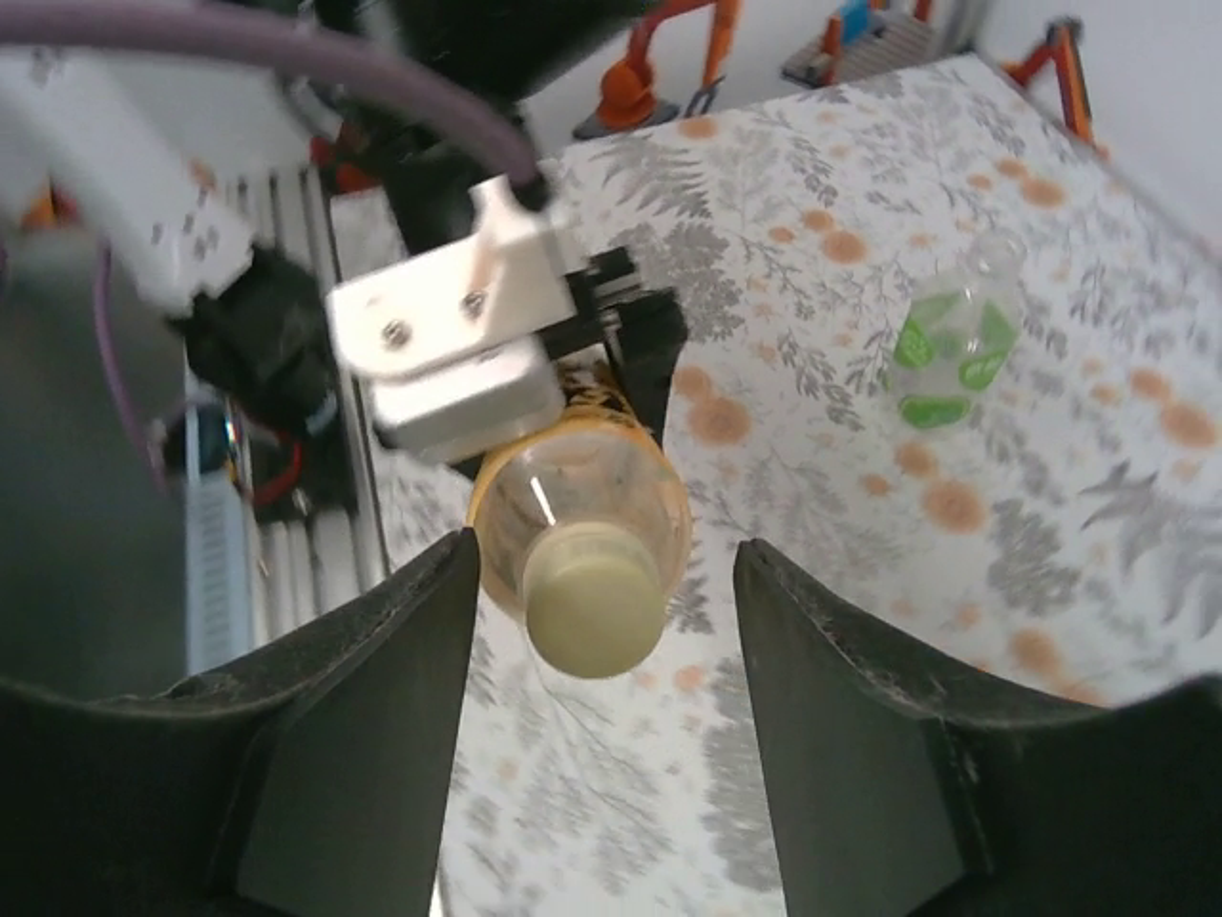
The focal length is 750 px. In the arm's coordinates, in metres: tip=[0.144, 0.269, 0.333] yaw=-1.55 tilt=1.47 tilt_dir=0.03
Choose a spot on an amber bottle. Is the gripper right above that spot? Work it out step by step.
Amber bottle: pixel (575, 501)
Spot straight below the gripper: (607, 565)
Gap right in the picture ≈ -0.009 m
Gap up in the picture ≈ 0.026 m
Picture right, in the arm's axes = (cos(yaw), sin(yaw)) = (cos(-1.55), sin(-1.55)) = (0.021, -1.000)
Picture up, in the arm's axes = (-sin(yaw), cos(yaw)) = (1.000, 0.021)
Move = gap right × picture right + gap up × picture up = -0.009 × (0.021, -1.000) + 0.026 × (1.000, 0.021) = (0.026, 0.010) m
Goal = tip + move = (0.144, 0.269) + (0.026, 0.010) = (0.170, 0.279) m
Distance to move = √(0.026² + 0.010²) = 0.028 m
Lined up (within 0.02 m)? 0.028 ≥ 0.02, so no
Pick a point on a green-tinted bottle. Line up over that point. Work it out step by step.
Green-tinted bottle: pixel (949, 344)
Spot straight below the gripper: (607, 565)
Gap right in the picture ≈ 0.196 m
Gap up in the picture ≈ 0.252 m
Picture right, in the arm's axes = (cos(yaw), sin(yaw)) = (cos(-1.55), sin(-1.55)) = (0.021, -1.000)
Picture up, in the arm's axes = (-sin(yaw), cos(yaw)) = (1.000, 0.021)
Move = gap right × picture right + gap up × picture up = 0.196 × (0.021, -1.000) + 0.252 × (1.000, 0.021) = (0.256, -0.191) m
Goal = tip + move = (0.144, 0.269) + (0.256, -0.191) = (0.400, 0.078) m
Distance to move = √(0.256² + (-0.191)²) = 0.319 m
Already lined up (within 0.02 m)? 0.319 ≥ 0.02, so no
